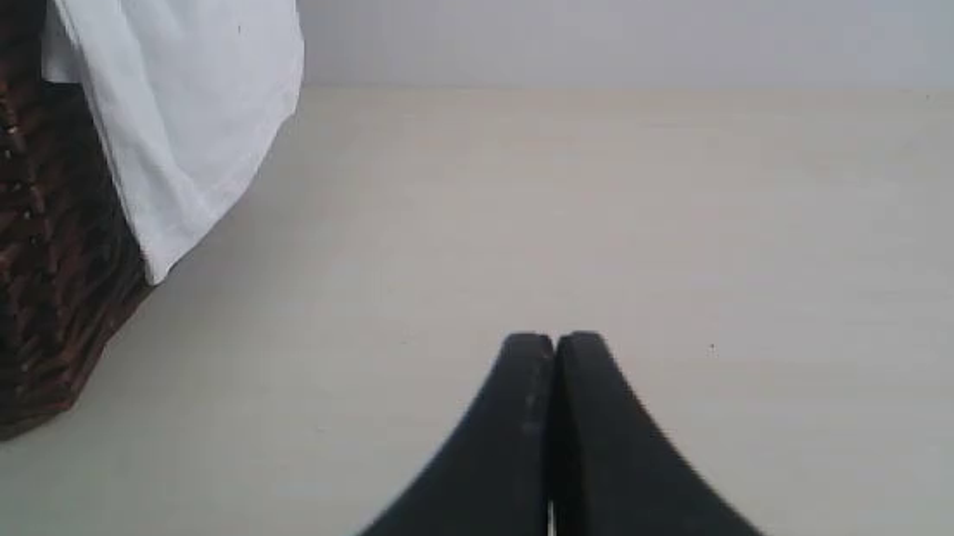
can u tell if the basket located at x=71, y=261 is left or right of gripper
Left.
